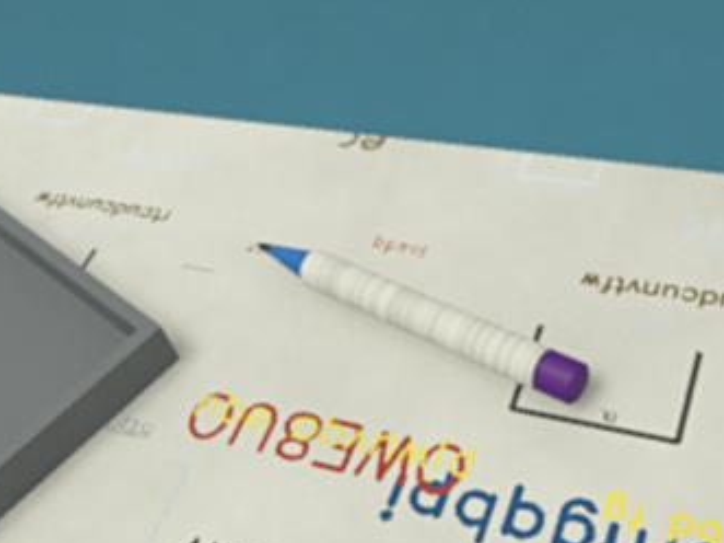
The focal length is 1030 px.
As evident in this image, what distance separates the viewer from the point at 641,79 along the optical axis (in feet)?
6.05

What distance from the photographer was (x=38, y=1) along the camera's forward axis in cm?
246.0

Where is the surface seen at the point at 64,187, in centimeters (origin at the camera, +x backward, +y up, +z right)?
(-47.5, 3.8, -13.4)

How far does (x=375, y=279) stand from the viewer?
1.237ft

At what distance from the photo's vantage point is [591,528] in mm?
310

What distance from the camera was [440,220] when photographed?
0.41 metres

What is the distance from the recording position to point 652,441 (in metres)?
0.33

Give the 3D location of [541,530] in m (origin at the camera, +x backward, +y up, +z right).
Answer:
(-0.313, -0.080, 0.056)

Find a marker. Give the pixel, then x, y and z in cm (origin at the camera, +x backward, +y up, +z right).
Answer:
[438,322], at (-35.8, -1.8, 2.7)

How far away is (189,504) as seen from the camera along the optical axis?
34.7cm

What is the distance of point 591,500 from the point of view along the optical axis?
0.32 meters
